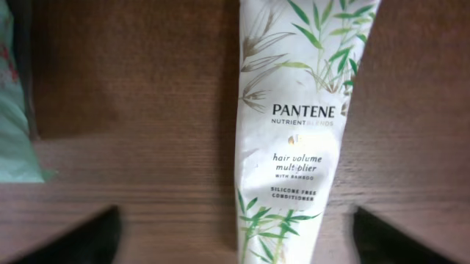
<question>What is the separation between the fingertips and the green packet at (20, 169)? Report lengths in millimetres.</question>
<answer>121 mm.</answer>
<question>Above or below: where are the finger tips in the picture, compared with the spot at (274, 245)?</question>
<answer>Above.</answer>
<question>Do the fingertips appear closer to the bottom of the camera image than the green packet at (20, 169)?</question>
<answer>Yes.</answer>
